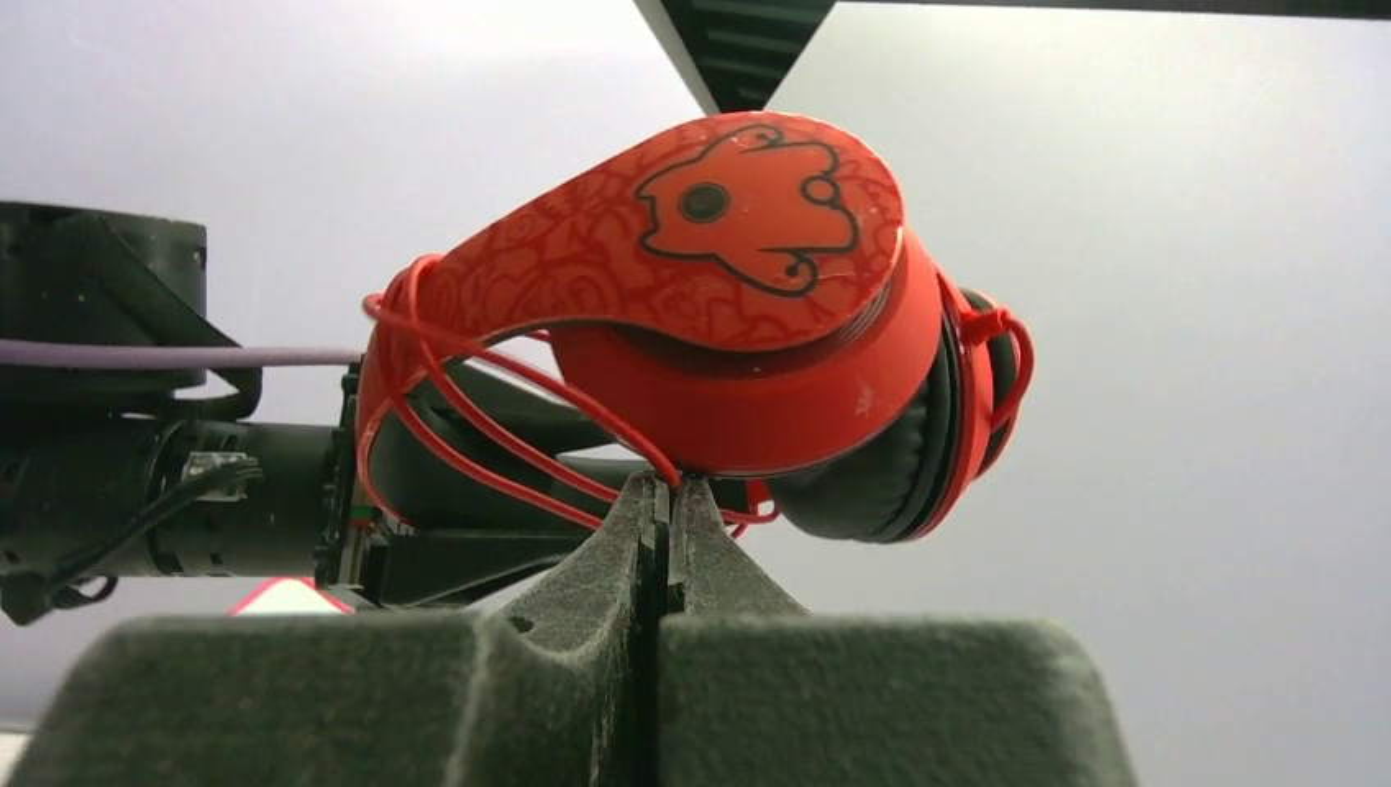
Sorting the tiny red monster logo at (750, 213) and the red-and-black headphones at (779, 353) by pixel row counted from the top, largest first, which ends up first in the list: the tiny red monster logo at (750, 213) or the red-and-black headphones at (779, 353)?
A. the tiny red monster logo
B. the red-and-black headphones
B
Scanning this photo from top to bottom, which do you reach first, the red-and-black headphones at (779, 353) or the tiny red monster logo at (750, 213)?
A. the red-and-black headphones
B. the tiny red monster logo
B
